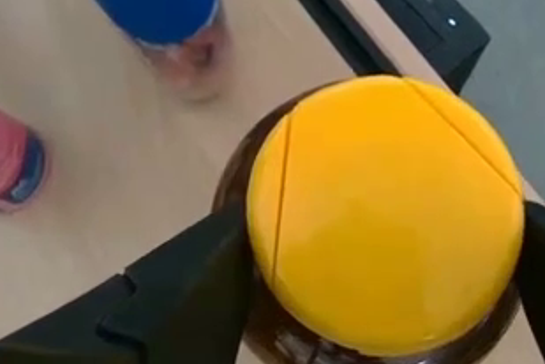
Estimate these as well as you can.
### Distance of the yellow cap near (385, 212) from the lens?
Approximately 9.3 cm

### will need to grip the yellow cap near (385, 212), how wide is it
Approximately 4.7 cm

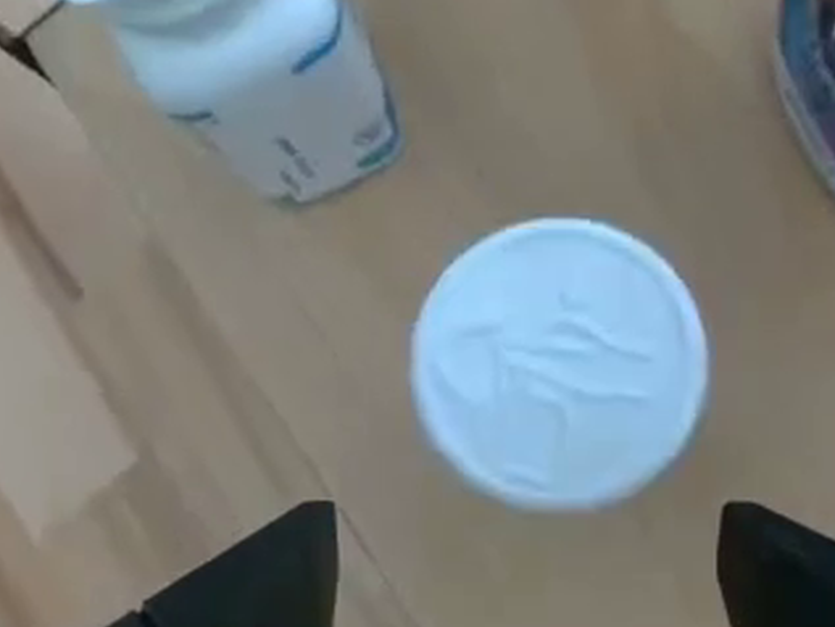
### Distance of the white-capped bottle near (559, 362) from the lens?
Approximately 11.0 cm

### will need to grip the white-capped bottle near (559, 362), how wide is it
Approximately 3.8 cm

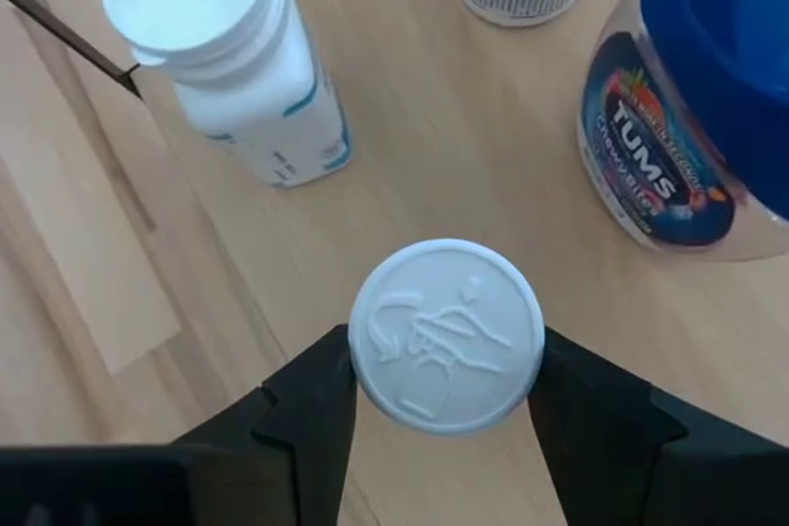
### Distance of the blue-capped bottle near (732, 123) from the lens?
Approximately 9.5 cm

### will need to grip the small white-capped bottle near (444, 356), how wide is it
Approximately 3.8 cm

